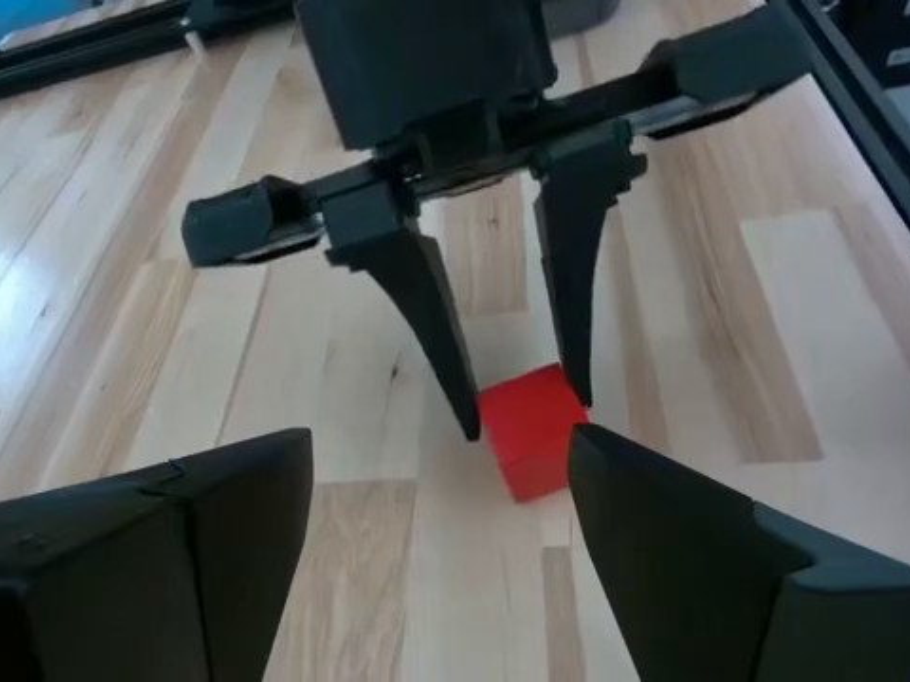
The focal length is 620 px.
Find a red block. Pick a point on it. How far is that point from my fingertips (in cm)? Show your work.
Where the fingertips would meet: pixel (438, 454), depth ≈ 11.0 cm
Red block: pixel (533, 410), depth ≈ 19.9 cm
Ahead = object depth - fingertip depth = 19.9 - 11.0 = 8.9 cm
Right of the fingertips ≈ 3.9 cm
Down from the fingertips ≈ 0.1 cm
Total distance = sqrt(ahead^2 + right^2 + down^2) = sqrt(8.9^2 + 3.9^2 + 0.1^2) = 9.7 cm
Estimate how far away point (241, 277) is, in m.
0.329
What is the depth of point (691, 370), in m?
0.222
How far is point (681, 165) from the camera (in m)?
0.287
